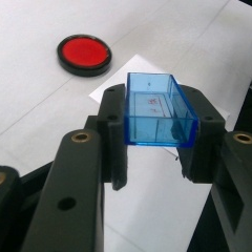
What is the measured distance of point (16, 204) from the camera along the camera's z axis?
0.058m

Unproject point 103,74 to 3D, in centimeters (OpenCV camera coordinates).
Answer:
(-2.8, -6.5, 29.3)

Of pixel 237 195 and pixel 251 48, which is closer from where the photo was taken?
pixel 237 195

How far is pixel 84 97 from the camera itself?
0.267 m

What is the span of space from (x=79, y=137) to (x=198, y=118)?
0.144ft

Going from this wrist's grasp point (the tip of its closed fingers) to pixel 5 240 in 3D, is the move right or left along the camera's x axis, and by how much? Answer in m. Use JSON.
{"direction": "left", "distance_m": 0.037}

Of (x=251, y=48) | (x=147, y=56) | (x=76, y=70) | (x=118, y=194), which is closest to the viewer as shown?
(x=118, y=194)

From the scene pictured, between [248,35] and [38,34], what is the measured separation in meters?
0.373

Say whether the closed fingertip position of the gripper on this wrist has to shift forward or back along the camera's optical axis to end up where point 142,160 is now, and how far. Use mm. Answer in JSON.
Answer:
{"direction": "forward", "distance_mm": 126}

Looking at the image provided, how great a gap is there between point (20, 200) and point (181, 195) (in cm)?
18.4

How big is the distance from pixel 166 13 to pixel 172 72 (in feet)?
0.525

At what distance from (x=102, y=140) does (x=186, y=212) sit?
15.9cm

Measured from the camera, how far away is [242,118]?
0.323m

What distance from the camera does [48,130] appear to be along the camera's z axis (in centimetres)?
23.3

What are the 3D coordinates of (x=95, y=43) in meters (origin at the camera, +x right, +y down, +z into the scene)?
(-0.040, -0.110, 0.305)

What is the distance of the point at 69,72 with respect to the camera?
0.916 ft

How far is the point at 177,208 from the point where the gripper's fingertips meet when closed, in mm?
138

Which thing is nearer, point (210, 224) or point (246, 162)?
point (246, 162)

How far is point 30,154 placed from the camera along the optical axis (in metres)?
0.216

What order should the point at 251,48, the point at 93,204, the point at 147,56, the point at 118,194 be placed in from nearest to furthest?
the point at 93,204 < the point at 118,194 < the point at 147,56 < the point at 251,48

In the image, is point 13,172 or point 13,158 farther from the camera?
point 13,158

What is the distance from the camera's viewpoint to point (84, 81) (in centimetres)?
28.1

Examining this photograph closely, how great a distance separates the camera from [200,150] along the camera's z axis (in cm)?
8.6

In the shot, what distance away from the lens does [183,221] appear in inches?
8.07

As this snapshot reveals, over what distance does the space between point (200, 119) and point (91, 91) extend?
0.670ft

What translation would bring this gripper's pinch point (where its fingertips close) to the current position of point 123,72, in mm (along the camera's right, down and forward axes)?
(-12, -65, 193)

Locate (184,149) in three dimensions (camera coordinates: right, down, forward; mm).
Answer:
(26, 10, 99)
